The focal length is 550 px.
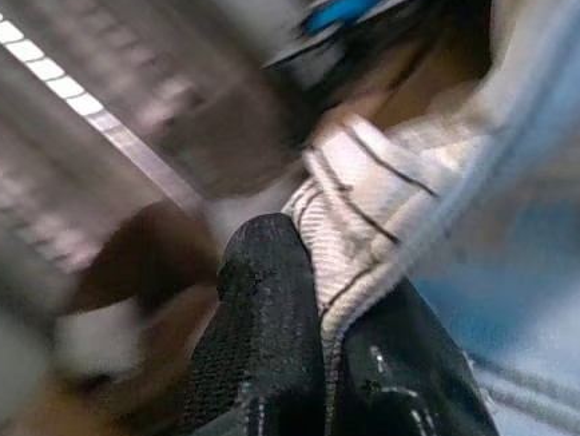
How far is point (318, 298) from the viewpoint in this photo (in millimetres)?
67

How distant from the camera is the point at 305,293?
6.8 cm

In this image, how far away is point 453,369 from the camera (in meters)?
0.063

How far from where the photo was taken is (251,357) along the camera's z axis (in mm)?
60

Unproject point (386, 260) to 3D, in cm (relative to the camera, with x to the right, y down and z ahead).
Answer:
(1.2, 0.5, 7.0)

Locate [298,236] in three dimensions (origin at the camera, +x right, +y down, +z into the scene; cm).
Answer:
(0.1, 0.3, 7.6)

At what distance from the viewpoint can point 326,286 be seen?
0.068 m

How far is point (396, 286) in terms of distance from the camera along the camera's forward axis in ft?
0.224

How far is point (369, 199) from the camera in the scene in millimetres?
77

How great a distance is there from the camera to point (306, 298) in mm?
67

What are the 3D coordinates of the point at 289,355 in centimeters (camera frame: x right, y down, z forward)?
(0.0, 1.5, 6.0)

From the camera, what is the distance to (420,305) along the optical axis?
0.223ft
